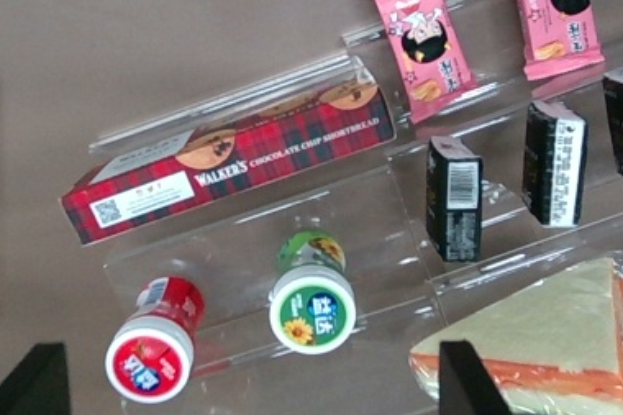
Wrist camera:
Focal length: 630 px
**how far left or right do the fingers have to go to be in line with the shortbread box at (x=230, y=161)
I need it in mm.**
Left 39 millimeters.

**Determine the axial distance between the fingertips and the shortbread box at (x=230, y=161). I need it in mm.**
About 286 millimeters.

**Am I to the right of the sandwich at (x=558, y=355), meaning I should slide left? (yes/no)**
No.

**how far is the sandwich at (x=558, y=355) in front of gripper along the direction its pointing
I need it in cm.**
About 18.4 centimeters.

